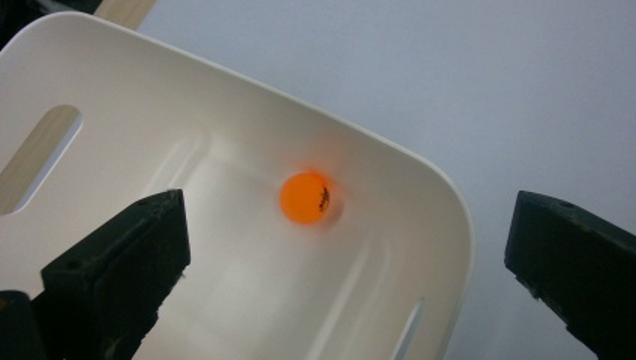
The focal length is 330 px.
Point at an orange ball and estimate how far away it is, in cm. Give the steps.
Location: (306, 198)
Opposite edges: (305, 171), (305, 224)
Size in the image = 224 - 171 = 53 px
Physical size ≈ 4.1 cm
Distance from the camera = focal length * physical size / size in the image = 330 * 4.1 / 53 = 25.5 cm
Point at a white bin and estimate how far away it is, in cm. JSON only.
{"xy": [420, 161], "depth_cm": 12.7}
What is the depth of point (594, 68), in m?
0.274
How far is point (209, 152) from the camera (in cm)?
30.8
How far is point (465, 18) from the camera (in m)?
0.305
